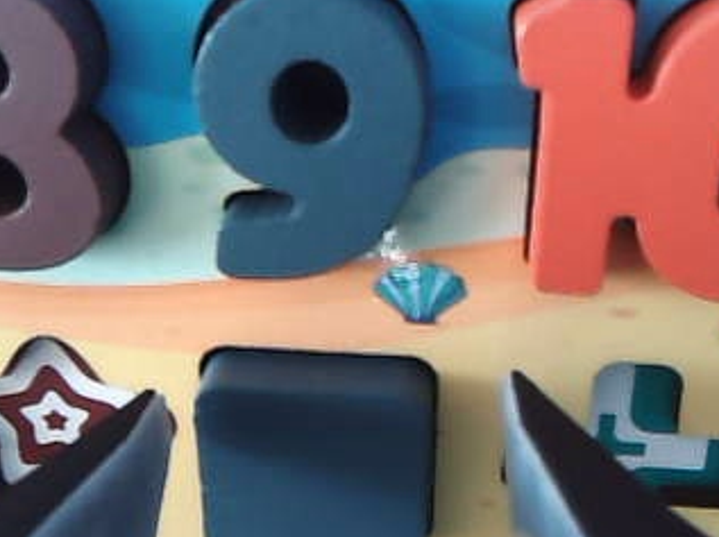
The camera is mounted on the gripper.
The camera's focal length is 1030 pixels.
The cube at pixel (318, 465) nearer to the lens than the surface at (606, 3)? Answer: No.
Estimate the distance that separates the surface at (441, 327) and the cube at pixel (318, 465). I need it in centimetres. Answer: 2.7
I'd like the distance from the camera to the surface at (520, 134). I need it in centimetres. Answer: 13.4
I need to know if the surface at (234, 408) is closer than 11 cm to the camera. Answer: No.
